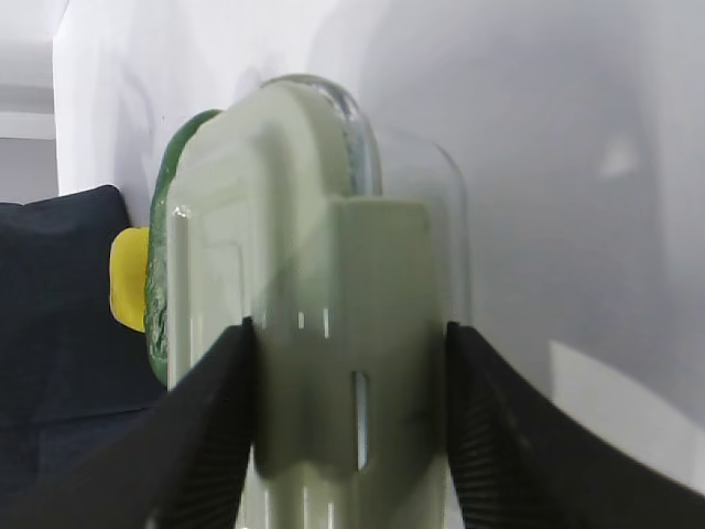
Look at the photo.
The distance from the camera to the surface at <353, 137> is 10.6 cm.
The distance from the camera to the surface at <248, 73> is 25.9 cm.
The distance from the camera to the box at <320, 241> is 9.5 cm.
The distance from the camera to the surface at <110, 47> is 50.0 cm.
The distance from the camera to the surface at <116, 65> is 48.2 cm.
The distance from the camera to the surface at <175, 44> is 34.2 cm.
